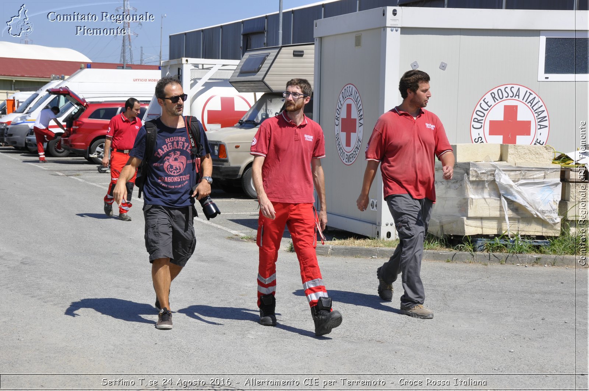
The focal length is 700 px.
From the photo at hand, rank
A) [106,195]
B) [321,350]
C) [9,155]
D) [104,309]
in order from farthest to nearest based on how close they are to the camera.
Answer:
[9,155] → [106,195] → [104,309] → [321,350]

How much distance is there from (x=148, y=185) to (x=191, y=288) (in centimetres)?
166

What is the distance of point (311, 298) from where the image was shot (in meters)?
5.19

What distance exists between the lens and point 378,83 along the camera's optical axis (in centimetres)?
875

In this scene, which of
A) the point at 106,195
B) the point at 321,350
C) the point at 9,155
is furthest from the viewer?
the point at 9,155

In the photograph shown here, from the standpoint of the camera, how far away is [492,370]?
4.54 metres

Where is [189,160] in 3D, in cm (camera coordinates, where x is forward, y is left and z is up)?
(546, 82, 28)

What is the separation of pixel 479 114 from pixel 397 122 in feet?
11.5

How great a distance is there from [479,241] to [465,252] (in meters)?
0.23

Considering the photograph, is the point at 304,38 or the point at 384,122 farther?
the point at 304,38

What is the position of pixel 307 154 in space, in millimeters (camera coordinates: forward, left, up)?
(5363, -101, 314)

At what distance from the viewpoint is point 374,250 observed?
27.8ft

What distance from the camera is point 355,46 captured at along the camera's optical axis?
9242mm

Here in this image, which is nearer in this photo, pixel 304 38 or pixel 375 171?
pixel 375 171

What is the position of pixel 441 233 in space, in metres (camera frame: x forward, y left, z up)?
(8.68, -1.84, -0.47)

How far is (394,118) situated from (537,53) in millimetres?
4003

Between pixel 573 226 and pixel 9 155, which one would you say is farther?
pixel 9 155

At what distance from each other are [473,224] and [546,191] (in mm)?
983

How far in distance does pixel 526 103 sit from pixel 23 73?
53.0 m

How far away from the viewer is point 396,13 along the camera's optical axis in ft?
28.1

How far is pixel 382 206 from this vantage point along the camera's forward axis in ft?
28.8

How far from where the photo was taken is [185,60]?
1783 centimetres

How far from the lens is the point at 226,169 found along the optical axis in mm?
14062
